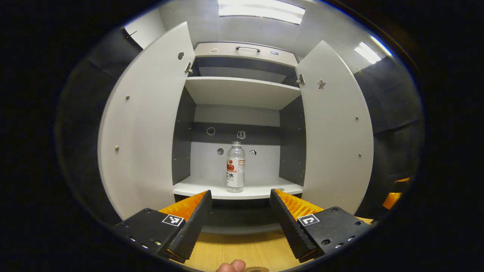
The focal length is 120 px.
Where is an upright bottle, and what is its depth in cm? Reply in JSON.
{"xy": [235, 167], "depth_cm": 36.7}
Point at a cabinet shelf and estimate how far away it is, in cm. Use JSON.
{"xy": [261, 190], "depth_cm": 39.9}
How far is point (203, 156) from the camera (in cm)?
57.5
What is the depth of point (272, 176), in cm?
63.1
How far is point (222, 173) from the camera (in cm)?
58.5
